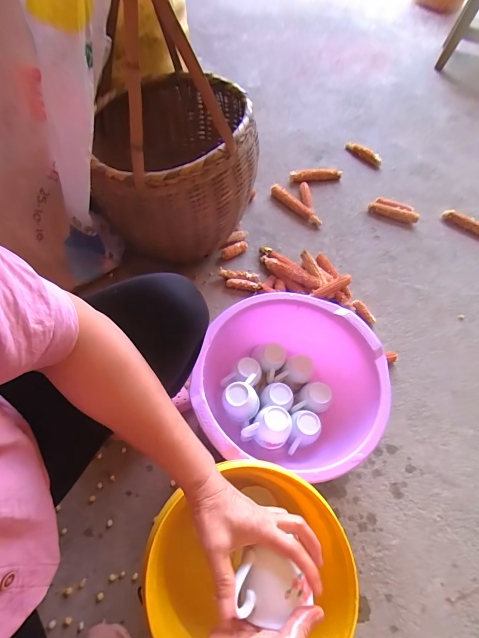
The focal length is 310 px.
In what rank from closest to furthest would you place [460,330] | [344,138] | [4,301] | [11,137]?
[4,301], [11,137], [460,330], [344,138]

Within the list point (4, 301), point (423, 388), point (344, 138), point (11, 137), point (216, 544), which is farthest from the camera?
point (344, 138)

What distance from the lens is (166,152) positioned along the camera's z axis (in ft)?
3.343

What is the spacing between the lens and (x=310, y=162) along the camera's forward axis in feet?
3.955

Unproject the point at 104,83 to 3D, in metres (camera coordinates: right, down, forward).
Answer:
(-0.330, -0.548, 0.787)

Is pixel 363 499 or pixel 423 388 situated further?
pixel 423 388

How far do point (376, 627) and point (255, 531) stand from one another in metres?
0.496

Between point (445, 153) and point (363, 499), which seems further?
point (445, 153)

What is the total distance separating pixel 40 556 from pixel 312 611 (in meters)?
0.258

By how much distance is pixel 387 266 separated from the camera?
3.235 feet

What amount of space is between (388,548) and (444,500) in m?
0.167

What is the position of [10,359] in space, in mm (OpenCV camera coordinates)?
(-161, 30, 201)

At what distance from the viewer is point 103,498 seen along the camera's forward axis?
1.876 feet

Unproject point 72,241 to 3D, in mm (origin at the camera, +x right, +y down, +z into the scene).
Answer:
(-378, -164, 688)

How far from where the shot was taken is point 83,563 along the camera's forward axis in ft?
1.678

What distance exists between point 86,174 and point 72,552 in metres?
0.709

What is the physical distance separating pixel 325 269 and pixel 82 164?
67.1cm

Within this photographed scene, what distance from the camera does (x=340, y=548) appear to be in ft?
1.237

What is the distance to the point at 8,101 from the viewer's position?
0.456 metres

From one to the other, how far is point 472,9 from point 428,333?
141.1 cm

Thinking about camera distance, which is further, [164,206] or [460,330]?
[460,330]

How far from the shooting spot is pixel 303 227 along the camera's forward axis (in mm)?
1037

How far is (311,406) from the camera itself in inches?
26.38
